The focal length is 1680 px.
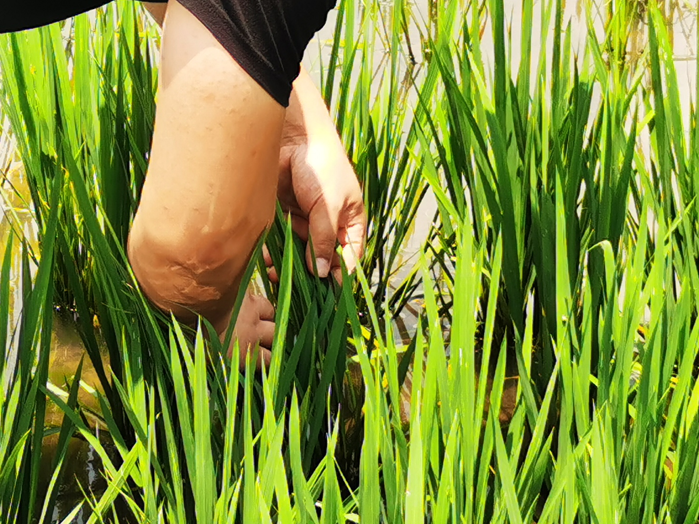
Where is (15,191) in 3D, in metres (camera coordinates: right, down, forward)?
(-0.46, -0.10, 2.31)

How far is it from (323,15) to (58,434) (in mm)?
750

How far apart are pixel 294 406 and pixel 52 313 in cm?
50

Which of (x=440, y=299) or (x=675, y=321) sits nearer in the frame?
(x=675, y=321)

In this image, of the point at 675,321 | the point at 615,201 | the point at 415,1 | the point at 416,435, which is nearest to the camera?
the point at 416,435

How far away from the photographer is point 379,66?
225cm

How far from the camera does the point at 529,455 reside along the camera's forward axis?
1.48 meters

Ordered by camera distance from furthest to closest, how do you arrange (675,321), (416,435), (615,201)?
(615,201) > (675,321) > (416,435)

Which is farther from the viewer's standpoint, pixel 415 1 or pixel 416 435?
pixel 415 1

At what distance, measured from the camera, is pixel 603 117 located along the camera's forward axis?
1.88 meters

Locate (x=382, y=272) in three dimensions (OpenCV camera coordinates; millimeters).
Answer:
(41, 12, 2151)

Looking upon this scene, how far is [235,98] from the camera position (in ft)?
4.43

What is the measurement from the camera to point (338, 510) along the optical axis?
1382 millimetres

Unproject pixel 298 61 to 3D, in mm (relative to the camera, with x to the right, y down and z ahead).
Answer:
(-43, -171, 1420)

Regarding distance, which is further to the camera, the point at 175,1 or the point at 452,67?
the point at 452,67

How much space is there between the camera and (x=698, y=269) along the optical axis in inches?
71.4

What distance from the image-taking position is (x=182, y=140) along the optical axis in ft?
4.55

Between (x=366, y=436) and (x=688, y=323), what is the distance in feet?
1.42

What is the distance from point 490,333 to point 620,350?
0.42 ft

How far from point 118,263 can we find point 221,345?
315 mm

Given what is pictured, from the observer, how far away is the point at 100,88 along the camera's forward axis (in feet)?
6.38

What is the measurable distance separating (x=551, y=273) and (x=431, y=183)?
17 cm

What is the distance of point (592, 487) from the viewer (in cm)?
137
